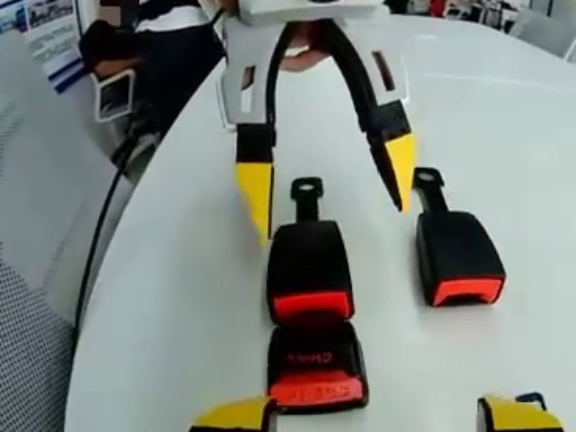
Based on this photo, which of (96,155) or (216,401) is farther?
(96,155)

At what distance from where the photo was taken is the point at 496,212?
25.4 cm

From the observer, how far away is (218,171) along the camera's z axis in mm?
349

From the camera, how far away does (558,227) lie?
22.9 cm

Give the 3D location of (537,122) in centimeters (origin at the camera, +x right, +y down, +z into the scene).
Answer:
(36.0, -15.7, 38.3)

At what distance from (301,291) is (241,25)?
0.152 metres

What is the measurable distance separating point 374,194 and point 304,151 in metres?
0.105

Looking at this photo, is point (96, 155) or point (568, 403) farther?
point (96, 155)

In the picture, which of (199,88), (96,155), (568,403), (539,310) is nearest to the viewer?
(568,403)

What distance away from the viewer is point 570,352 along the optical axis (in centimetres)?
14.4

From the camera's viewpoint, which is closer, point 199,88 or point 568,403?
point 568,403

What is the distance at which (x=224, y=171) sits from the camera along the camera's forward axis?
0.348 meters

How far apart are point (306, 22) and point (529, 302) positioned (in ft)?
0.782

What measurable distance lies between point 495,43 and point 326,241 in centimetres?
106.3

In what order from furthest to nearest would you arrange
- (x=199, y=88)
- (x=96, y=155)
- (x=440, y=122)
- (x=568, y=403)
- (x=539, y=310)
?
1. (x=199, y=88)
2. (x=440, y=122)
3. (x=96, y=155)
4. (x=539, y=310)
5. (x=568, y=403)

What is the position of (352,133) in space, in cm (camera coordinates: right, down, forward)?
(7.3, -9.8, 38.0)

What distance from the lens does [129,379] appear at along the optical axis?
0.182 m

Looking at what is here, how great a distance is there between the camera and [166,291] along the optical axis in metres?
0.235

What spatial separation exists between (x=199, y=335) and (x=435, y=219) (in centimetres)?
17.9

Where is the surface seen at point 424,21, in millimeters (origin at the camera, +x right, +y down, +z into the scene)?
(485, -800, 1080)

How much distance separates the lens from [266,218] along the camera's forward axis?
7.77 inches

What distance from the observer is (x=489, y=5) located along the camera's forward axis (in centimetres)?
280.2
